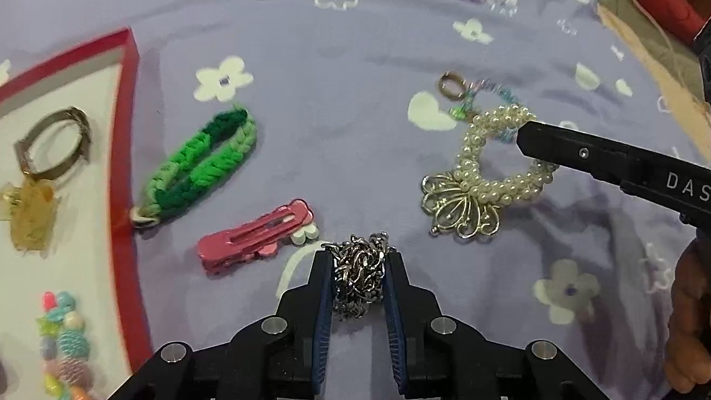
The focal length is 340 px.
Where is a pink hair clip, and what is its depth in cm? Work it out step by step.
Position in the image: (252, 235)
Opposite edges: (250, 221), (264, 257)
Span in pixels = √((264 − 250)² + (257 − 221)²) = 39 px
Real span ≈ 1.8 cm
Depth = focal length × real span ÷ span in pixels = 340 × 1.8 ÷ 39 = 15.7 cm
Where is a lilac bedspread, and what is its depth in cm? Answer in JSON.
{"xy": [317, 48], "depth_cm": 24.4}
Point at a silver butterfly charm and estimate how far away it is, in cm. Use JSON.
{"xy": [453, 205], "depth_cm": 18.7}
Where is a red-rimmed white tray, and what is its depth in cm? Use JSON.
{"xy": [125, 125], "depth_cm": 16.6}
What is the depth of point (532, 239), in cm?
18.0
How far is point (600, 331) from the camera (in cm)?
13.8
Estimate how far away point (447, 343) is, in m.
0.073
